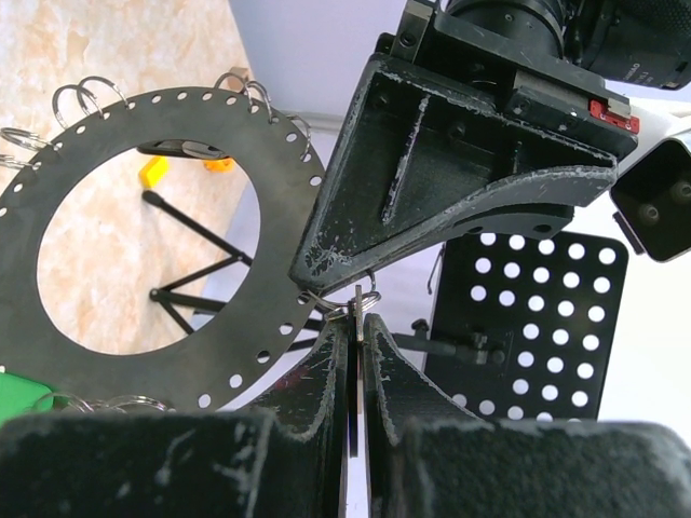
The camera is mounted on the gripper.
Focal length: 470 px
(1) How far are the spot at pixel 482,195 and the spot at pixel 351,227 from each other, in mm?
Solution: They're about 46 mm apart.
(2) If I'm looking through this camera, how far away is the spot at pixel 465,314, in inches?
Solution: Its depth is about 27.7 in.
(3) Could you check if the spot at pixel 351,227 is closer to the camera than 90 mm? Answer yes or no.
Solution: no
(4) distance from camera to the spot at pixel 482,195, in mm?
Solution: The camera is 158 mm from the spot at pixel 482,195.
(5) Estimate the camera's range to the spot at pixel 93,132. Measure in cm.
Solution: Close to 19.6 cm.
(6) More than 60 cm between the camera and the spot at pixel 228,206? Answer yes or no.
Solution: yes
